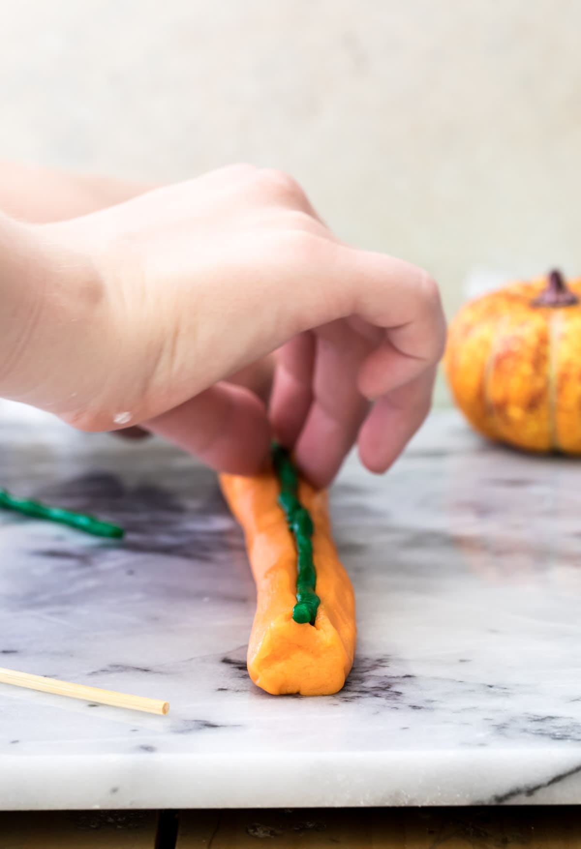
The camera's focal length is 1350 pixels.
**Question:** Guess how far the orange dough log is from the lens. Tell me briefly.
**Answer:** Estimated at 345 mm.

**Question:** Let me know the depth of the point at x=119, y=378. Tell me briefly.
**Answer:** 338 mm from the camera.

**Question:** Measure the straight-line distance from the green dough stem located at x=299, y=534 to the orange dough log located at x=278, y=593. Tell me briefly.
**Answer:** 40 mm

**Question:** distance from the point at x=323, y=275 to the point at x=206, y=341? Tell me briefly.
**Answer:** About 36 mm, straight-line.

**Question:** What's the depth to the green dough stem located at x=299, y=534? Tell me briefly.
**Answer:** 383 mm from the camera.

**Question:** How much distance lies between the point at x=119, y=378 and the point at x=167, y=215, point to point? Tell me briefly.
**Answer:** Roughly 52 mm in a straight line.

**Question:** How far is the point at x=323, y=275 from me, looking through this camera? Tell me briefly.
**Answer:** It's about 352 mm away.

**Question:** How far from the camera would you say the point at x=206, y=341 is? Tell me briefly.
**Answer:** Approximately 343 mm.

